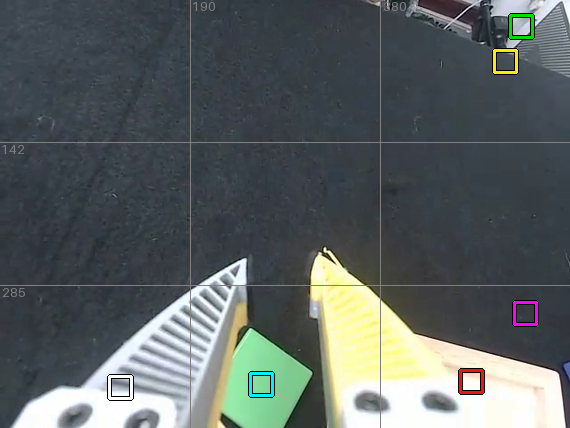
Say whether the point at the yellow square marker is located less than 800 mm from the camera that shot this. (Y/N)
Y
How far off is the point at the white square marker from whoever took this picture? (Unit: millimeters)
Approximately 81 mm
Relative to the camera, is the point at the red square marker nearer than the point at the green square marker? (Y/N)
Y
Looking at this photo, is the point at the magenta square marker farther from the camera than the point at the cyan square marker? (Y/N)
Y
